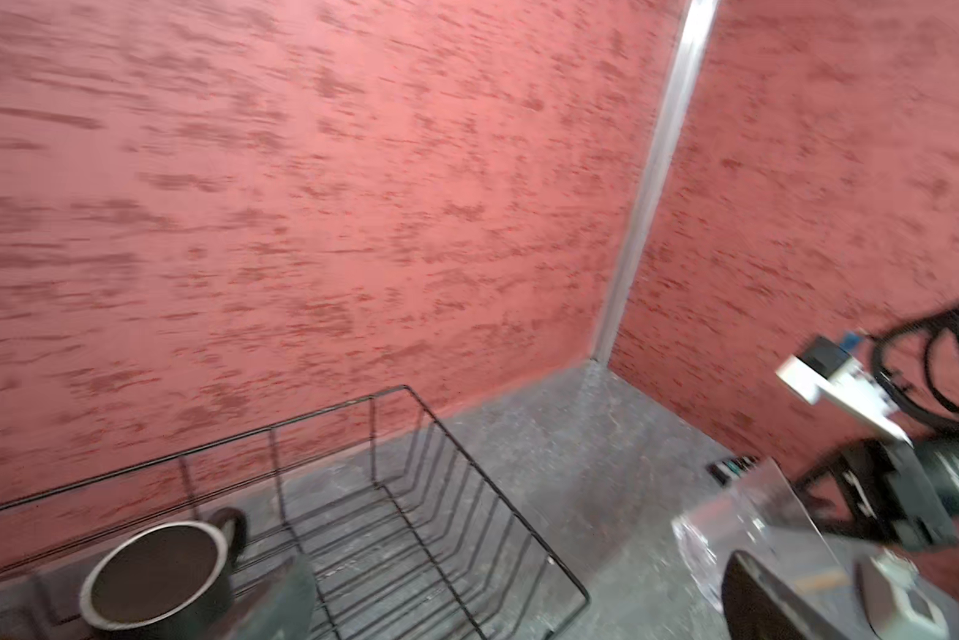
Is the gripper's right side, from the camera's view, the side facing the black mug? No
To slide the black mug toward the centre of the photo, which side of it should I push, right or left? Left
